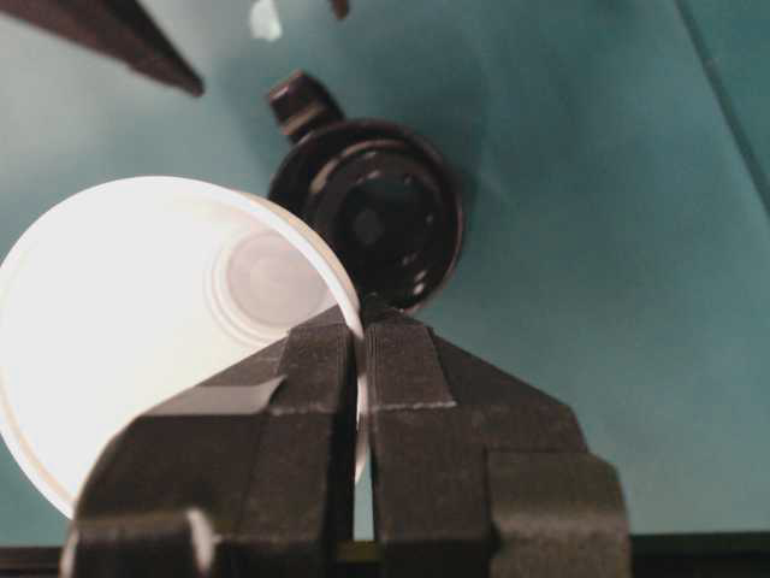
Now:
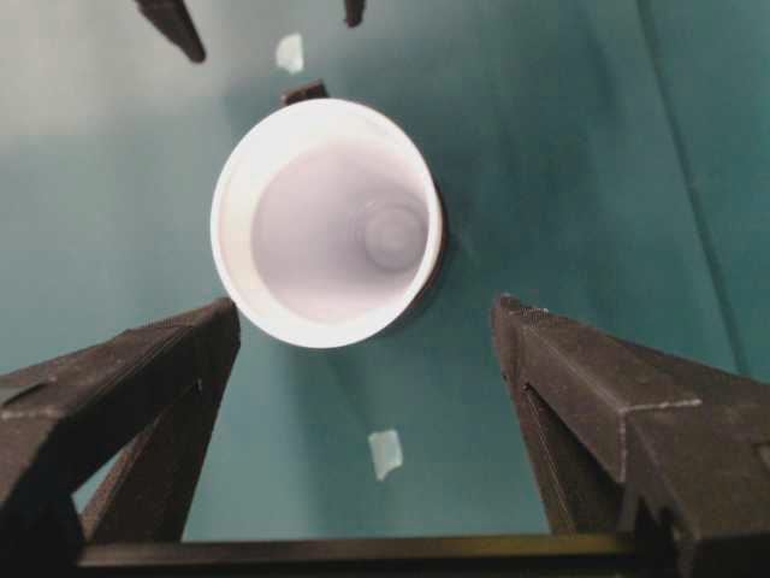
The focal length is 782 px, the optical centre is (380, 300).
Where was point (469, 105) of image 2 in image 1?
[461, 32]
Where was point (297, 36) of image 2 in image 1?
[270, 1]
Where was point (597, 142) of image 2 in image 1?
[603, 42]
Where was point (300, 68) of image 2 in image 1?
[278, 33]
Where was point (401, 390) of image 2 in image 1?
[453, 336]
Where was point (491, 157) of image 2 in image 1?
[495, 83]
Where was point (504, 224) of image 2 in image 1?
[522, 152]
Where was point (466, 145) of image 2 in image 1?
[466, 76]
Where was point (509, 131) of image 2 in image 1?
[508, 52]
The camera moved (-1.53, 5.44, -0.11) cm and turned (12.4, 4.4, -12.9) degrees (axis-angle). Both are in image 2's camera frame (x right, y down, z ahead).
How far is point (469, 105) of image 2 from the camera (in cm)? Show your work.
In image 1: (461, 32)
Lens distortion: small
With the camera's turn undone = (461, 32) rotated by (-12.4, -4.4, 12.9) degrees = (435, 227)
Shift in y = 227 - 105 = 122 px
Pixels from centre = 227 - 300 = -73 px
Depth = (focal length · move down - pixels from centre · move ahead) / shift = (782 · 5.44 - (-73) · (-0.11)) / 122 = (4254.08 - 8.03) / 122 = 4246.05 / 122 = 34.8 cm
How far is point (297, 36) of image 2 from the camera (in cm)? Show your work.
In image 1: (270, 1)
Lens distortion: small
With the camera's turn undone = (270, 1) rotated by (-12.4, -4.4, 12.9) degrees = (265, 157)
Shift in y = 157 - 36 = 121 px
Pixels from centre = 157 - 300 = -143 px
Depth = (focal length · move down - pixels from centre · move ahead) / shift = (782 · 5.44 - (-143) · (-0.11)) / 121 = (4254.08 - 15.73) / 121 = 4238.35 / 121 = 35.0 cm
